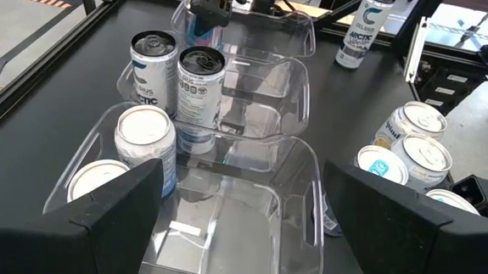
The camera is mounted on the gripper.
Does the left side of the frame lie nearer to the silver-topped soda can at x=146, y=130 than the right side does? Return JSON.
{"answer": "yes"}
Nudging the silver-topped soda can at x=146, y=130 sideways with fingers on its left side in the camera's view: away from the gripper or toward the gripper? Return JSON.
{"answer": "toward the gripper"}
